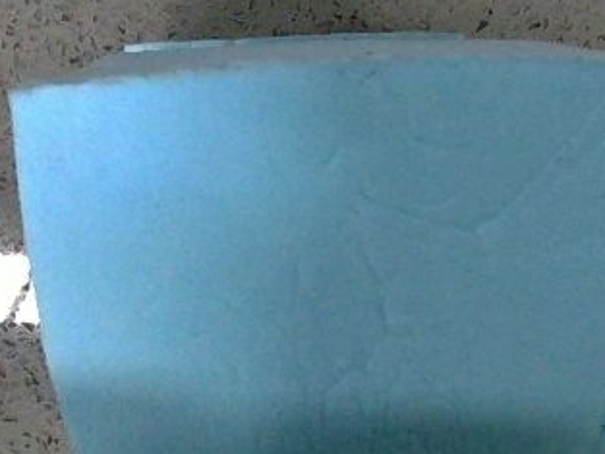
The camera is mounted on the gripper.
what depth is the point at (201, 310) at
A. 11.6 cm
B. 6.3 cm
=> B. 6.3 cm
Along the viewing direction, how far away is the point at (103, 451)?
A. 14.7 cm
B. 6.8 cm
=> B. 6.8 cm
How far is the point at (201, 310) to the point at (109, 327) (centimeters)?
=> 0.9 cm
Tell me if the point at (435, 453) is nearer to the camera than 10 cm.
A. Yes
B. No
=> A. Yes
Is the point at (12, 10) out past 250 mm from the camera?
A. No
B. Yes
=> A. No
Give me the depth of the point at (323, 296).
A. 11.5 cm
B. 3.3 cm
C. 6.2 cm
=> C. 6.2 cm
